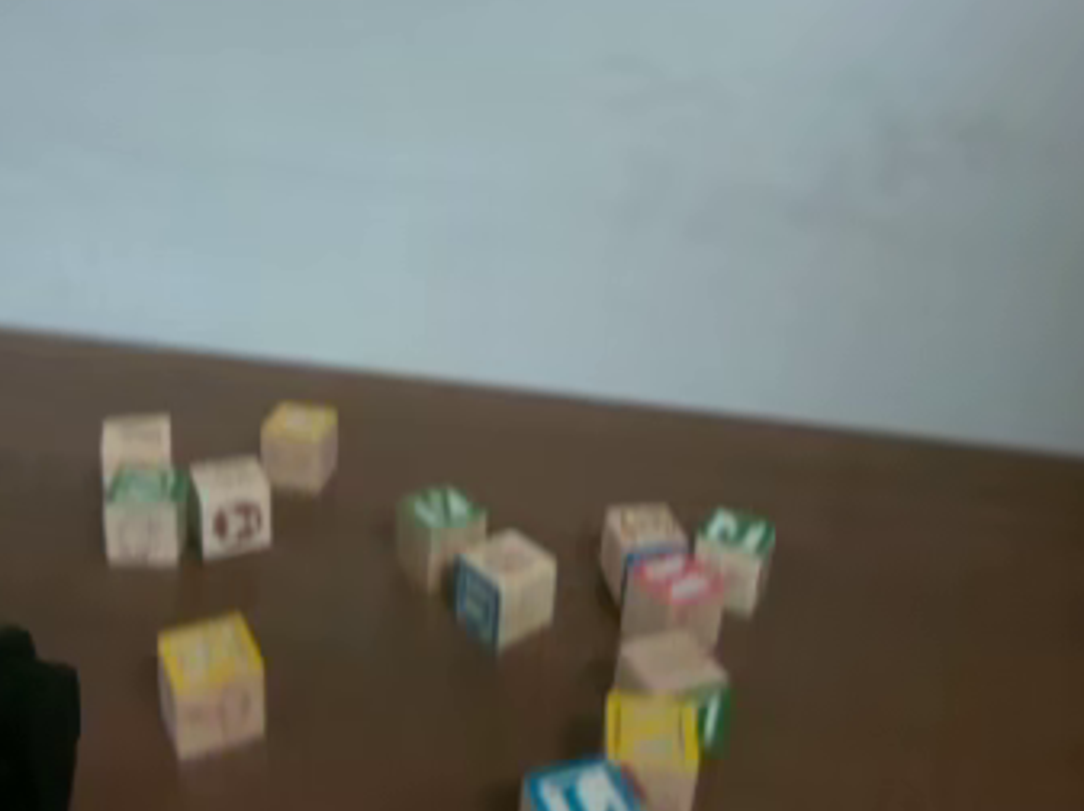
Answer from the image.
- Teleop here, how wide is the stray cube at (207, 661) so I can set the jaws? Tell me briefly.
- I'd estimate 3.3 cm.
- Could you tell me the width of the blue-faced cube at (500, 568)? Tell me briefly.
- 4.1 cm or so.
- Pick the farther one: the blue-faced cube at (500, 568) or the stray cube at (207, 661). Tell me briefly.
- Looks like the blue-faced cube.
